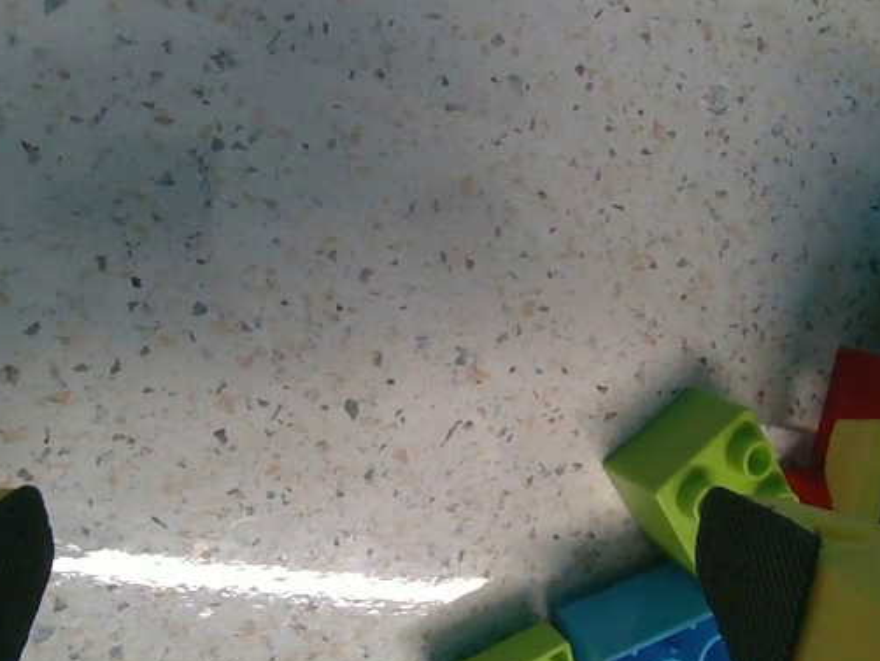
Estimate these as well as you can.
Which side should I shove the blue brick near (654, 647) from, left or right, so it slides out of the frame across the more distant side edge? right
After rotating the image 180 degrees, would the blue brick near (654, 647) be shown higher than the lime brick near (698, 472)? yes
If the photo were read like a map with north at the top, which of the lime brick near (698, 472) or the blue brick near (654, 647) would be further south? the blue brick
